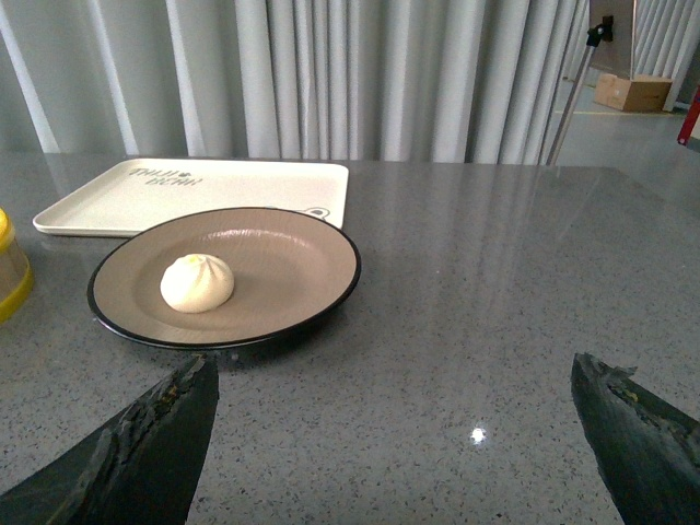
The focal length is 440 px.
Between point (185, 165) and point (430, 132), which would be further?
point (430, 132)

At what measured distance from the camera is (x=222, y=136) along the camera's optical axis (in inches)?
31.57

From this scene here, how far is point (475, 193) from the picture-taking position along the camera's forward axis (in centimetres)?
68.0

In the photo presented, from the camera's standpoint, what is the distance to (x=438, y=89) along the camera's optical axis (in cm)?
76.2

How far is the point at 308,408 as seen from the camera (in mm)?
302

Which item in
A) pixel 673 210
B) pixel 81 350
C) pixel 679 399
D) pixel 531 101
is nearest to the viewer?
pixel 679 399

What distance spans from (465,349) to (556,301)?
127 mm

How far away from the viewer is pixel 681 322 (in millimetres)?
395

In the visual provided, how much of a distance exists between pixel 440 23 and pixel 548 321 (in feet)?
1.79

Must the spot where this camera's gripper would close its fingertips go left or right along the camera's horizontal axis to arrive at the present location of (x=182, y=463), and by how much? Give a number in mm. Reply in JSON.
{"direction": "left", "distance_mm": 41}

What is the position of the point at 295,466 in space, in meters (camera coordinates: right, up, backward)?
(-0.033, -0.120, -0.263)

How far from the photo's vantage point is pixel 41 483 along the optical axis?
61mm

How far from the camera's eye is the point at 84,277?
0.45m

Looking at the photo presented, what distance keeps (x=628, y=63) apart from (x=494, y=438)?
1.05 meters

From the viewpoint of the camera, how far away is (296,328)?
30.4 cm

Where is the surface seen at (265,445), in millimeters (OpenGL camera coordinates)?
(-54, -113, -275)

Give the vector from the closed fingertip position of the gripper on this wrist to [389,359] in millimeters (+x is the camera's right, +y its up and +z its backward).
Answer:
(24, -50, -246)

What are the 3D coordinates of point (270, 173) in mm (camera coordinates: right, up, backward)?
(-131, 156, -718)

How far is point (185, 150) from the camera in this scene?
33.00 inches

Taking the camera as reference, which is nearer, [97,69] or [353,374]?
[353,374]

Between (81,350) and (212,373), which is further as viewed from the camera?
(81,350)

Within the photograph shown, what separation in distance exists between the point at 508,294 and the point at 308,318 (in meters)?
0.22

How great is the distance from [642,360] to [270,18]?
68.1cm

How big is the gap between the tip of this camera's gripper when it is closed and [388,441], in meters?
0.20

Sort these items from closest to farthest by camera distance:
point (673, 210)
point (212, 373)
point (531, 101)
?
point (212, 373) < point (673, 210) < point (531, 101)

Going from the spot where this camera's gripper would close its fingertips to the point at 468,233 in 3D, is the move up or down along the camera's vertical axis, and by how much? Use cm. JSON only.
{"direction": "up", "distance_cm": 6.6}

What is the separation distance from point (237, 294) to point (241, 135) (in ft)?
1.68
